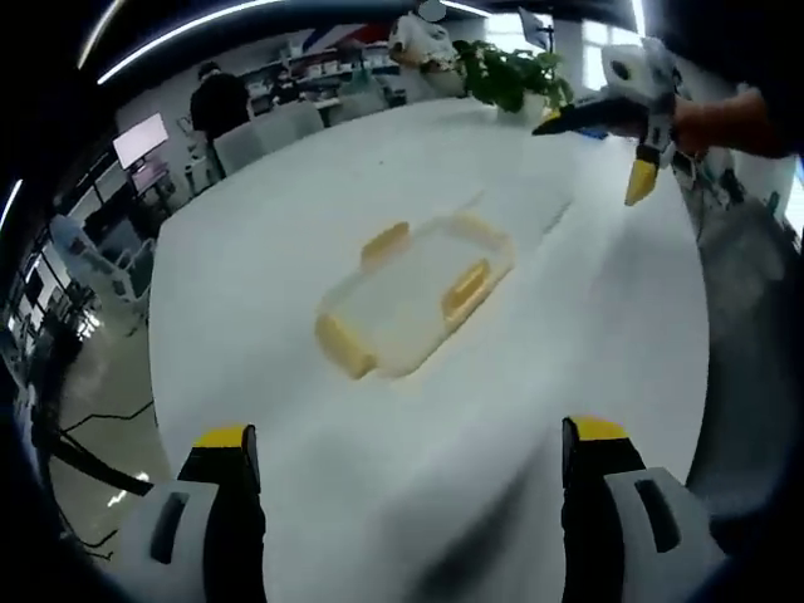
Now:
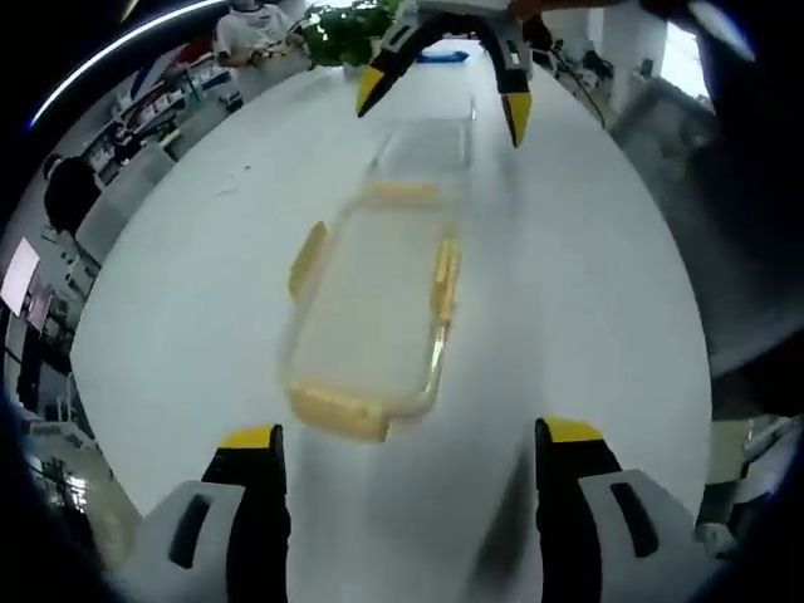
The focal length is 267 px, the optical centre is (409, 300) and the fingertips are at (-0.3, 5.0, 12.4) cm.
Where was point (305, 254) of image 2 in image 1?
[381, 239]
